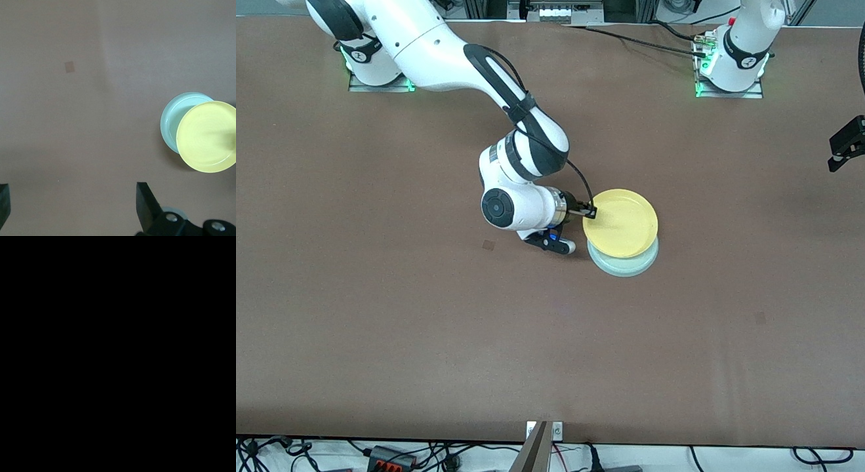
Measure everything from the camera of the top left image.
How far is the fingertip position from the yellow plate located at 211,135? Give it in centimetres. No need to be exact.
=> 45 cm
